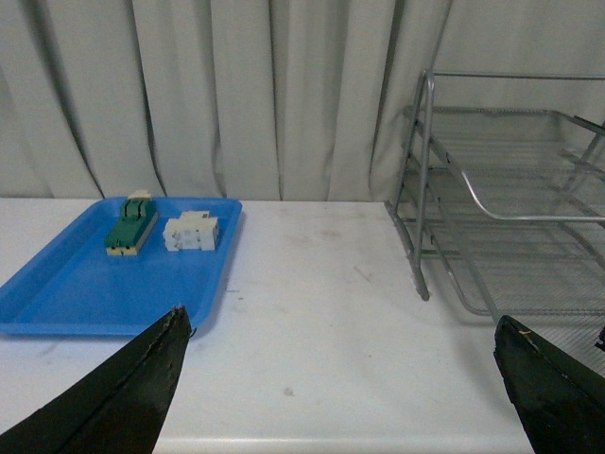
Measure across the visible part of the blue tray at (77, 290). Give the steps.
Actual size ~ 27.1 cm
Opposite edges: (24, 266), (223, 266)
Size in pixels = 223 - 24 = 199 px
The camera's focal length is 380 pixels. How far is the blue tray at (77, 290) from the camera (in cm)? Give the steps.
Distance from the camera = focal length * actual size / size in pixels = 380 * 27.1 / 199 = 51.7 cm
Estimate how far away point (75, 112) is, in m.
0.66
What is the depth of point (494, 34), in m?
0.58
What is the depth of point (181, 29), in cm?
57.0
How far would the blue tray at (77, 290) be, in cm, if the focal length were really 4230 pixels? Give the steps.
Distance from the camera = focal length * actual size / size in pixels = 4230 * 27.1 / 199 = 576.0 cm
